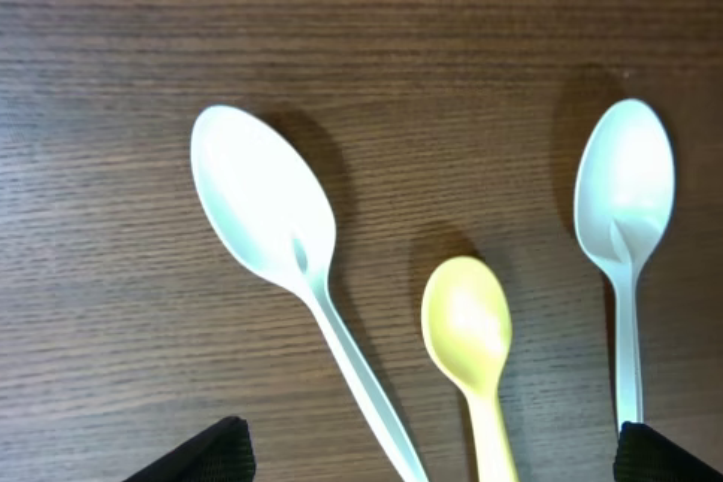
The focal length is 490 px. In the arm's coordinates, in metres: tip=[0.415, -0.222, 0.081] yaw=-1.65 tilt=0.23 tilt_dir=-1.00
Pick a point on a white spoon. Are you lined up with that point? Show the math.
White spoon: pixel (266, 208)
Going straight down, the gripper lands at: (389, 291)
Offset right in the image ≈ -0.040 m
Offset up in the image ≈ 0.034 m
Image right, in the arm's axes = (cos(yaw), sin(yaw)) = (cos(-1.65), sin(-1.65)) = (-0.079, -0.997)
Image up, in the arm's axes = (-sin(yaw), cos(yaw)) = (0.997, -0.079)
Move = offset right × image right + offset up × image up = -0.040 × (-0.079, -0.997) + 0.034 × (0.997, -0.079) = (0.037, 0.037) m
Target = tip + move = (0.415, -0.222) + (0.037, 0.037) = (0.452, -0.185) m
Distance to move = √(0.037² + 0.037²) = 0.052 m
Lined up (within 0.02 m)? 0.052 ≥ 0.02, so no
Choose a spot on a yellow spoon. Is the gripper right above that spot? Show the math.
Yellow spoon: pixel (465, 315)
Going straight down, the gripper lands at: (389, 291)
Offset right in the image ≈ 0.027 m
Offset up in the image ≈ -0.007 m
Image right, in the arm's axes = (cos(yaw), sin(yaw)) = (cos(-1.65), sin(-1.65)) = (-0.079, -0.997)
Image up, in the arm's axes = (-sin(yaw), cos(yaw)) = (0.997, -0.079)
Move = offset right × image right + offset up × image up = 0.027 × (-0.079, -0.997) + (-0.007) × (0.997, -0.079) = (-0.009, -0.026) m
Target = tip + move = (0.415, -0.222) + (-0.009, -0.026) = (0.406, -0.248) m
Distance to move = √((-0.009)² + (-0.026)²) = 0.028 m
Lined up (within 0.02 m)? 0.028 ≥ 0.02, so no
